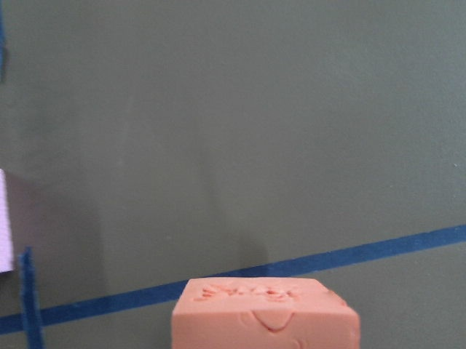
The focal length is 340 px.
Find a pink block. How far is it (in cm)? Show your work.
Pixel: (220, 313)
Edges: (172, 313), (356, 313)
Size in pixels = 356 - 172 = 184 px
Actual size ≈ 6.6 cm
Distance from the camera = focal length · actual size / size in pixels = 340 · 6.6 / 184 = 12.2 cm
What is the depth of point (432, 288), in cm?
19.6
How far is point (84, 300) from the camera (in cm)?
19.2
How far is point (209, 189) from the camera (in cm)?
20.3
